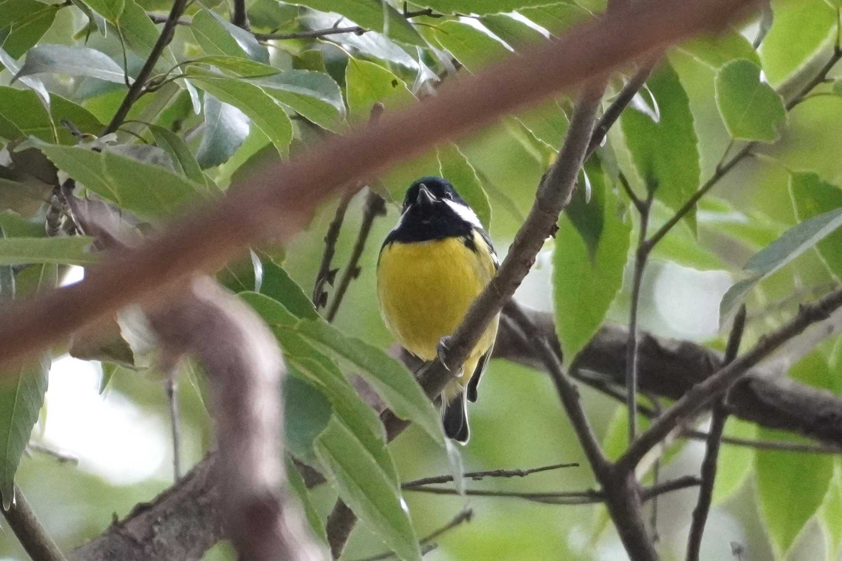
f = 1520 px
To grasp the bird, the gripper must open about 0.053 m.
